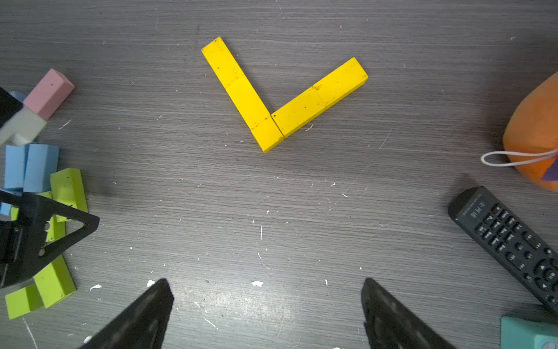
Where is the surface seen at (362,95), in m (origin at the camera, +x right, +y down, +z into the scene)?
(0.115, -0.094, 0.244)

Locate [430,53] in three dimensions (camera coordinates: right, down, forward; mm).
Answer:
(198, -141, 241)

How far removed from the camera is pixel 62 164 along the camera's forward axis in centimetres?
27.6

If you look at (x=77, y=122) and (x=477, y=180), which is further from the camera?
(x=77, y=122)

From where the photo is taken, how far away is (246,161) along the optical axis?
251 mm

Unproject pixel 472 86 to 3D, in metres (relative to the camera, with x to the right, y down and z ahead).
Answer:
(0.242, -0.099, 0.232)

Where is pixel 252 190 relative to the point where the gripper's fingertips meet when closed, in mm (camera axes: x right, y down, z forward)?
(-23, -34, 151)

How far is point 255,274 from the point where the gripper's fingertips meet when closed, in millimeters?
155

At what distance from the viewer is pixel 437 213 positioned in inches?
8.77

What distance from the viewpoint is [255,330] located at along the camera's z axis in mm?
231

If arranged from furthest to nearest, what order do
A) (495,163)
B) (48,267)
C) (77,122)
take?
(77,122)
(48,267)
(495,163)

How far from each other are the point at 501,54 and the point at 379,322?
33.7 centimetres

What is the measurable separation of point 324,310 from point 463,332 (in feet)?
0.482

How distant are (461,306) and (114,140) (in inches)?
18.38

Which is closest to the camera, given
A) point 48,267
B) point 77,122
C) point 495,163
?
point 495,163

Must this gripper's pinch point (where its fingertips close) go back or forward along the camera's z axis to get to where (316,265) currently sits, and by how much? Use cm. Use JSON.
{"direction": "forward", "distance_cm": 13.6}

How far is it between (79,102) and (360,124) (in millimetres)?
394

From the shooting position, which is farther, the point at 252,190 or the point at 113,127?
the point at 113,127

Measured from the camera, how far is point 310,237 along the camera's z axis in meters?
0.234

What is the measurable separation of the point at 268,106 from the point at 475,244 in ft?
0.920

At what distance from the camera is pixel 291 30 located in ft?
0.858

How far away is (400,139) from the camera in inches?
9.24

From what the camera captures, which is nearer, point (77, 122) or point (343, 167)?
point (343, 167)

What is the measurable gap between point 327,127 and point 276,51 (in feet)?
0.390

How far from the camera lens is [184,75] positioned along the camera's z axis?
0.889 ft

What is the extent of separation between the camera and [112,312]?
25.0 centimetres

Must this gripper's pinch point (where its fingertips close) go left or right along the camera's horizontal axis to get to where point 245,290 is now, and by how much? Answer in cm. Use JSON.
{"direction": "left", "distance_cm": 3.1}
